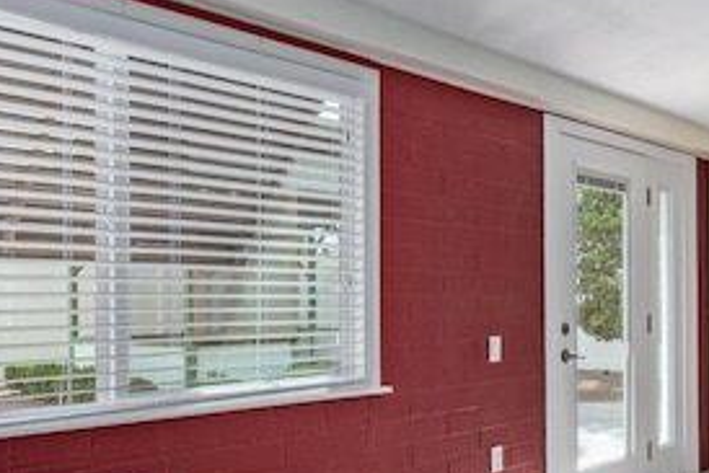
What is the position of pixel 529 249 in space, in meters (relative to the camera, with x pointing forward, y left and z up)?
(4.04, -0.87, -0.06)

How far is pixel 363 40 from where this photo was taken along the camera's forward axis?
320 centimetres

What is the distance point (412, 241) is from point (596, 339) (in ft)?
5.00

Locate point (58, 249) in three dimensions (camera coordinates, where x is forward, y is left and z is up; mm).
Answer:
(2655, 841, -45)

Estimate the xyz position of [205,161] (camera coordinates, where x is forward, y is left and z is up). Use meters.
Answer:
(2.99, 0.48, 0.25)

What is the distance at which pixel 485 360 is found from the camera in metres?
3.79

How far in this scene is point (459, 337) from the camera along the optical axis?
3.70 metres

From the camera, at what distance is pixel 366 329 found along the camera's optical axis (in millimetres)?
3363

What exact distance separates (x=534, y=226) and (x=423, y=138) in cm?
84

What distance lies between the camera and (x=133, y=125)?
283 cm

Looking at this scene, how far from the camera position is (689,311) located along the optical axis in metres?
5.08

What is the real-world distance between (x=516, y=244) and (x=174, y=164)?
175 cm

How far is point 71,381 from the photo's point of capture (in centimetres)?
266

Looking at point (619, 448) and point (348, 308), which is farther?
point (619, 448)

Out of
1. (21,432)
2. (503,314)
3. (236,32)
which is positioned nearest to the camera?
(21,432)

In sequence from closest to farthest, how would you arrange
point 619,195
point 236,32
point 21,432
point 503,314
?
point 21,432 → point 236,32 → point 503,314 → point 619,195

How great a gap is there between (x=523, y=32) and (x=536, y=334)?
1486 mm

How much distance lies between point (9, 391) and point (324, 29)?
1.56 metres

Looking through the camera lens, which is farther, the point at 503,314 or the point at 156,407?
the point at 503,314

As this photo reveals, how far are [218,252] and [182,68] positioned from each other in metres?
0.62

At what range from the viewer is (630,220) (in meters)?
4.72

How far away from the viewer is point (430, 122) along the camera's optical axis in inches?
143

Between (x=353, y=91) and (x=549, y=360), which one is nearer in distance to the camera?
(x=353, y=91)
